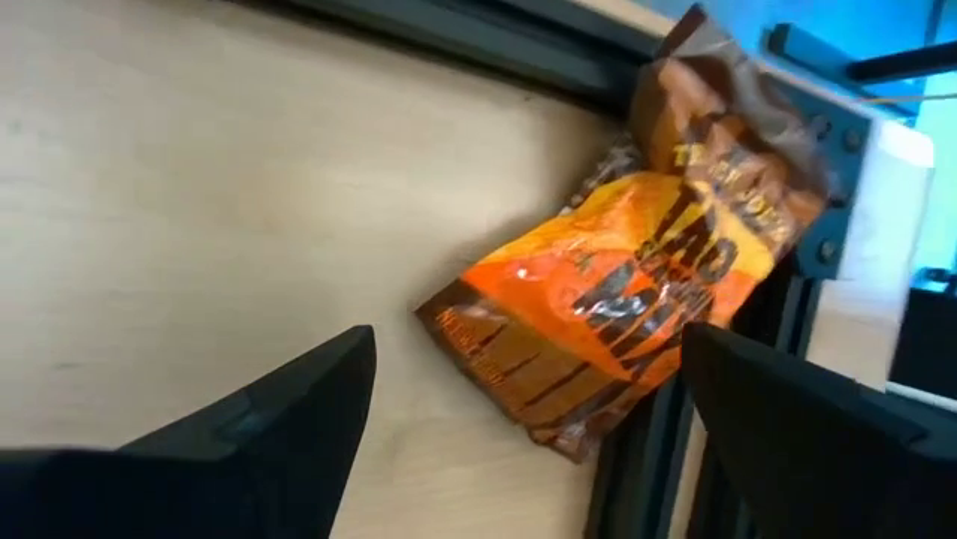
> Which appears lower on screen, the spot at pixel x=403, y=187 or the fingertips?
the fingertips
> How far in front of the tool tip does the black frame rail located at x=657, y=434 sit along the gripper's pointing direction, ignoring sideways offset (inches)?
around 1.8in
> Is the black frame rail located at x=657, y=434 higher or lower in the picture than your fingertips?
lower
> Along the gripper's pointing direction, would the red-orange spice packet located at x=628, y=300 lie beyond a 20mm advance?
yes
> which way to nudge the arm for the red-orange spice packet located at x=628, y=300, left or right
right
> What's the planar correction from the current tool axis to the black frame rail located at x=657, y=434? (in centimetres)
5.4cm right, then 6.1cm down
